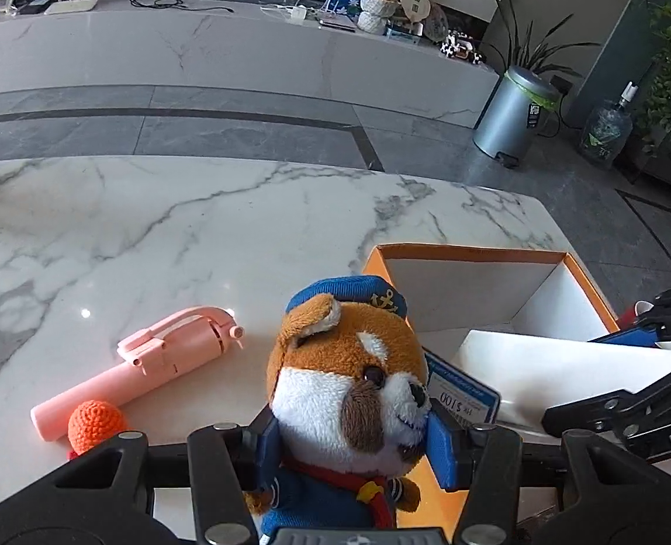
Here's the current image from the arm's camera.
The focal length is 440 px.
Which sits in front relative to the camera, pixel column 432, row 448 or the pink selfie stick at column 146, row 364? Should be pixel column 432, row 448.
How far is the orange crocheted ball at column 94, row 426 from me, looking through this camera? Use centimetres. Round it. It's 23 centimetres away.
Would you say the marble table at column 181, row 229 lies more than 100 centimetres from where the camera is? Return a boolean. False
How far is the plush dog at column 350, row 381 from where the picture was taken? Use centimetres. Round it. Close to 12 centimetres.
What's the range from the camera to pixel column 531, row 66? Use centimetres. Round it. Somewhere near 170 centimetres.
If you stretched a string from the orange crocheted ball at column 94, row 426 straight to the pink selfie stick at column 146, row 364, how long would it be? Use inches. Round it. The distance is about 2 inches.
